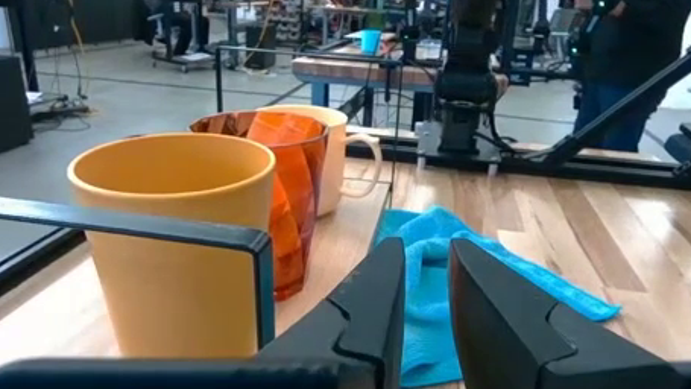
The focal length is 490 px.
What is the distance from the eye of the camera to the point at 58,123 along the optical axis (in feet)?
13.509

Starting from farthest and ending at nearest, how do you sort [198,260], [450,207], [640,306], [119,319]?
[450,207]
[640,306]
[119,319]
[198,260]

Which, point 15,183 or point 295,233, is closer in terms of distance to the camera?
point 295,233

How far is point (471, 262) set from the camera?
0.091m

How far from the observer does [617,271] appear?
0.475 meters

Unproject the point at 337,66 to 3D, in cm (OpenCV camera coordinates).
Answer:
(-2.4, -47.4, 180.9)

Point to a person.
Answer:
(653, 5)

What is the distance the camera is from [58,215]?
0.490 ft

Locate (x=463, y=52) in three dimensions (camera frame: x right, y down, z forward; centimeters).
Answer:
(17.4, -20.7, 69.9)

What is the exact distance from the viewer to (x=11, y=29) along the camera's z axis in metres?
3.949

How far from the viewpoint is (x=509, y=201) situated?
2.094 feet

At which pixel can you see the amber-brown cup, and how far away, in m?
(298, 211), 0.326 m

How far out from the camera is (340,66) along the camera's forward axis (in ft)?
5.929

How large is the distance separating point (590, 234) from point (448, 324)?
28.7 centimetres

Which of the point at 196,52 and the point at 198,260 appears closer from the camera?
the point at 198,260

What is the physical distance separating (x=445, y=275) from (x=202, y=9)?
530.5 cm

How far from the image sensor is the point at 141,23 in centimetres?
534.8

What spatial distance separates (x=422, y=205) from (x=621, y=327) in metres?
0.274

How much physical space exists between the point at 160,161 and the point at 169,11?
18.288 feet
